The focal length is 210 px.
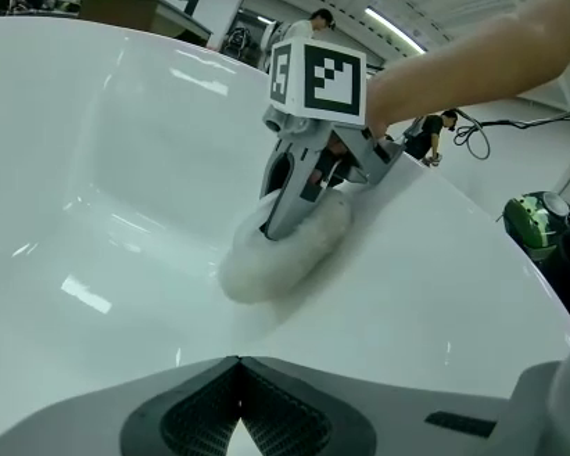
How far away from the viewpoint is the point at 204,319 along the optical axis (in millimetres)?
403

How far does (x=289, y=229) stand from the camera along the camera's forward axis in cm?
22.0

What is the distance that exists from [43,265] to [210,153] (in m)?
0.469

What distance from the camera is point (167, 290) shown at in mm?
399

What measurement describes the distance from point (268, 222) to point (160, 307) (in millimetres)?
324

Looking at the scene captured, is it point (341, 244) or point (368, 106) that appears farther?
point (341, 244)

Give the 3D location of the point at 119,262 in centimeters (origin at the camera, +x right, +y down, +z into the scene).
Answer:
(-36.7, 7.1, 37.3)

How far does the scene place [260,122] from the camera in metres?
0.498

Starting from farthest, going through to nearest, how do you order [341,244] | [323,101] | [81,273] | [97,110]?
[97,110] > [81,273] > [341,244] > [323,101]

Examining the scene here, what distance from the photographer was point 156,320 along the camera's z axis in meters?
0.337

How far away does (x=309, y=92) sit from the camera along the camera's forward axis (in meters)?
0.158

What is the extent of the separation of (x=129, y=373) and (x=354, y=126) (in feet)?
1.538

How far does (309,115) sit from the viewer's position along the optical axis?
0.163 metres

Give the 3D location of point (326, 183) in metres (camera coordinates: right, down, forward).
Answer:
(0.042, -0.045, 0.217)

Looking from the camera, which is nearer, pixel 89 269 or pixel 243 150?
pixel 89 269

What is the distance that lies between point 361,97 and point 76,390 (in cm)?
53.1

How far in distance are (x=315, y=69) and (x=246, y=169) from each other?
15.42 inches

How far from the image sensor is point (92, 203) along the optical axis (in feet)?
1.351

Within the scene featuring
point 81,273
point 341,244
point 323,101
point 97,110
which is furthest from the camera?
point 97,110

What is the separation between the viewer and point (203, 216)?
52.8cm

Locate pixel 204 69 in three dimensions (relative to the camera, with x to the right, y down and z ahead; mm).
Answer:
(-175, -396, 434)

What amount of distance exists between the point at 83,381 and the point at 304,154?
0.459 m

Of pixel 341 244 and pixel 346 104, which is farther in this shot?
pixel 341 244
